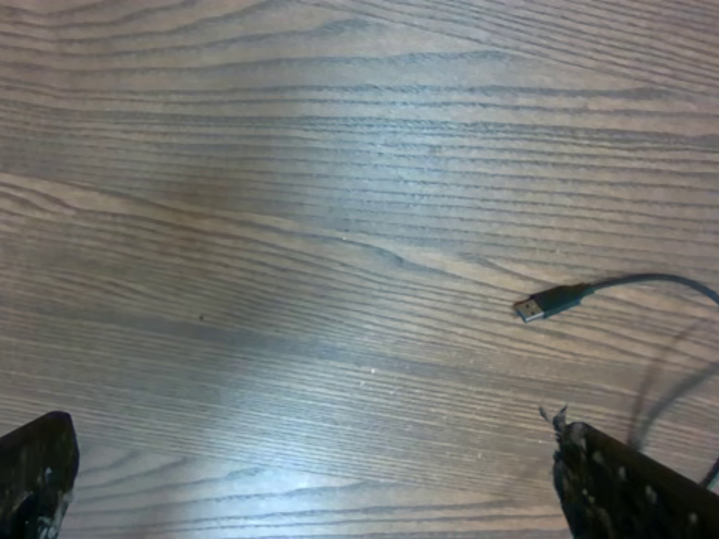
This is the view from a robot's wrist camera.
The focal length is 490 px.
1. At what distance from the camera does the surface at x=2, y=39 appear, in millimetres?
approx. 248 millimetres
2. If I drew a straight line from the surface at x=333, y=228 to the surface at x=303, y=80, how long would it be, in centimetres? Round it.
approx. 9 centimetres
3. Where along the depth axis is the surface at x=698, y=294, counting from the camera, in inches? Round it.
approx. 13 inches
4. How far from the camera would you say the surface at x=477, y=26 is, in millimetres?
approx. 282 millimetres
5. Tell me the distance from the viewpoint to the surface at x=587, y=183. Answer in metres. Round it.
approx. 0.31 metres
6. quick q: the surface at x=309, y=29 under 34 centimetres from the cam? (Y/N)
Y
